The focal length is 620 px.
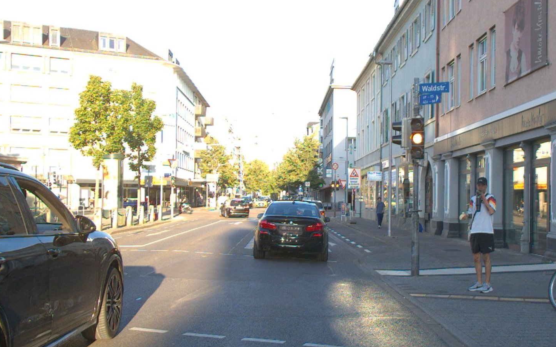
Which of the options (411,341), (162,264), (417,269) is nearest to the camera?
(411,341)

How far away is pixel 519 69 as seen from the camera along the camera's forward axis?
17339 millimetres

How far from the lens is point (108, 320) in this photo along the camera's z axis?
6.21m

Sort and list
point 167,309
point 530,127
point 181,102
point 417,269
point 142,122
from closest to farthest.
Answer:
point 167,309 → point 417,269 → point 530,127 → point 142,122 → point 181,102

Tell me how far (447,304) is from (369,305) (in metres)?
1.18

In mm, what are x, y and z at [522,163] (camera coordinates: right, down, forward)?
(7089, -266, 17810)

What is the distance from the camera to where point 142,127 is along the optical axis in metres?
39.5

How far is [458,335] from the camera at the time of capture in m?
6.73

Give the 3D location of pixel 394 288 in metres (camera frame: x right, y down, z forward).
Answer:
(2.03, 1.90, 10.73)

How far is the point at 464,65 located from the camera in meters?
22.8

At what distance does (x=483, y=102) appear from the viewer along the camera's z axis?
67.5 ft

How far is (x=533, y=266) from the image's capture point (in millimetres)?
13672

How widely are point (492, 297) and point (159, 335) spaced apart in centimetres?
537

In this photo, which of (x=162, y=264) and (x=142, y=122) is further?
(x=142, y=122)

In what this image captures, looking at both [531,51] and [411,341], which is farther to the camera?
[531,51]

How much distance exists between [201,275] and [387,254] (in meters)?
7.00

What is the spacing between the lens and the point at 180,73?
78.8 meters

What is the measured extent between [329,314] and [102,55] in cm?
6691

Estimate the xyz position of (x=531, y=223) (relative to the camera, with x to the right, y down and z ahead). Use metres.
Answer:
(6.91, 1.29, 16.75)

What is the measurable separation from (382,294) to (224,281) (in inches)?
117

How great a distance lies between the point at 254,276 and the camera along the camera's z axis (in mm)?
11888

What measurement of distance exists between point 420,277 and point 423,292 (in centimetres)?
204

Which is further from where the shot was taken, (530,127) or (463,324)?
(530,127)
